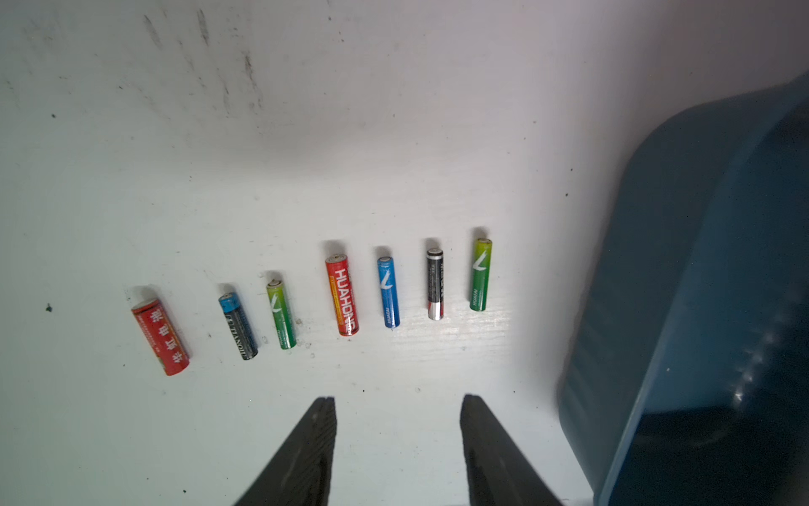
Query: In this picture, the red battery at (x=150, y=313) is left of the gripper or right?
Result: Left
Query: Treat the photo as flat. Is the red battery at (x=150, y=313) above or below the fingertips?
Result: Above
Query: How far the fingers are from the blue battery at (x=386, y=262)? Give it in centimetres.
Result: 8.7 centimetres
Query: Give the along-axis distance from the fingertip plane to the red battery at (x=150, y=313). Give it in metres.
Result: 0.079 metres
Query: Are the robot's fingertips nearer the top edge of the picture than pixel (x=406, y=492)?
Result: Yes
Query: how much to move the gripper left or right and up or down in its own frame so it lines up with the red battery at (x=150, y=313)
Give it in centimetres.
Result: 15.7 centimetres left, then 2.5 centimetres down
